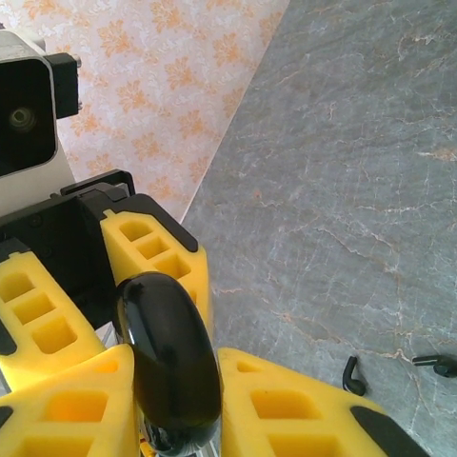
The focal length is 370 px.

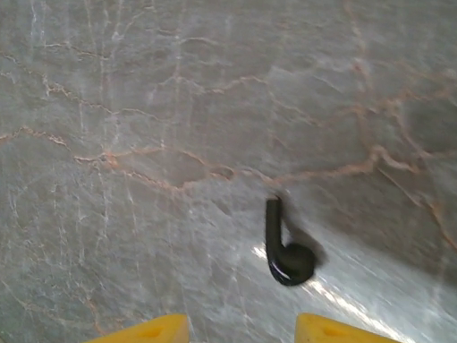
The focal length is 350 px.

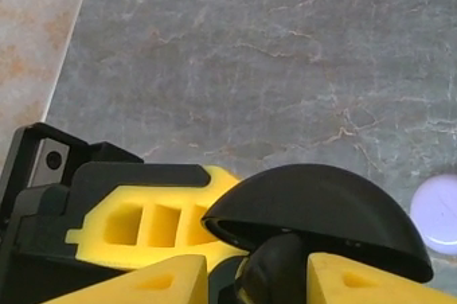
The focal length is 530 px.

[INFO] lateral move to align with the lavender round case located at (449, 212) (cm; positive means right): 12.0
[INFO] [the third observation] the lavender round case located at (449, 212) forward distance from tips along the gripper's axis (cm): 18.8
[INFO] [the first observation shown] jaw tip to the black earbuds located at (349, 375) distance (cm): 27.0
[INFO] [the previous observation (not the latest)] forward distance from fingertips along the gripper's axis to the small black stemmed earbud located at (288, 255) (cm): 3.5
